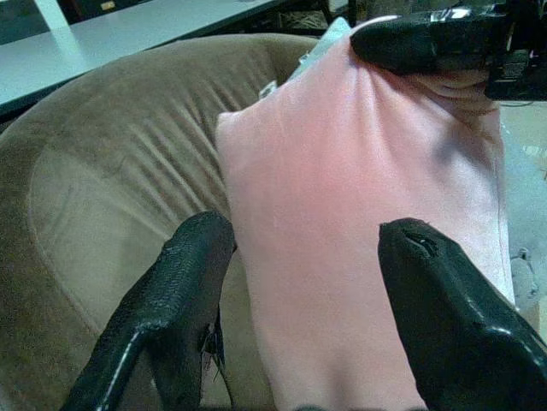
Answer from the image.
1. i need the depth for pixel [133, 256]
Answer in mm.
466
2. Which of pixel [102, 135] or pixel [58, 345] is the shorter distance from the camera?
pixel [58, 345]
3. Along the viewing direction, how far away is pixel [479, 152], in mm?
242
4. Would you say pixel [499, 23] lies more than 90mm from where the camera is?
yes
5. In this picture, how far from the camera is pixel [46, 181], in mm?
444
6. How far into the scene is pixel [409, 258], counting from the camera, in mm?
80
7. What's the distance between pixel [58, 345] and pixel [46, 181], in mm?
214
